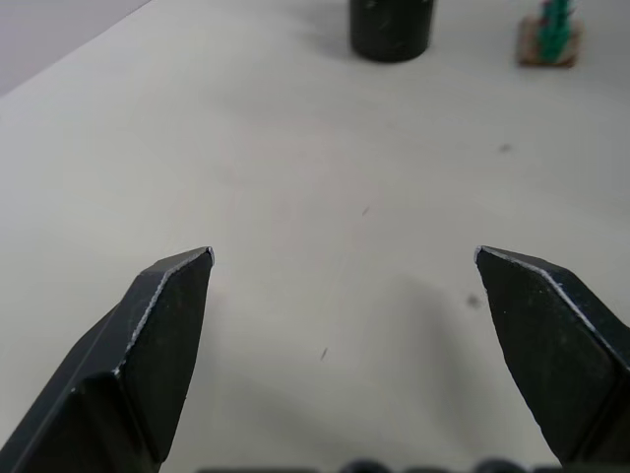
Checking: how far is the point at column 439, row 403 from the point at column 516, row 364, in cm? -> ~2.4 centimetres
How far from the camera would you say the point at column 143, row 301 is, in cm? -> It's about 6.7 centimetres away.
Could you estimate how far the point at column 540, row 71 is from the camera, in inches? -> About 8.7 inches.
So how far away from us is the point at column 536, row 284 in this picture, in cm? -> Roughly 7.5 centimetres from the viewpoint.
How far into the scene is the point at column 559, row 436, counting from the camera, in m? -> Somewhere near 0.069 metres.
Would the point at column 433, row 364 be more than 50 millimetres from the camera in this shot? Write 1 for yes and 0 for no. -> 1
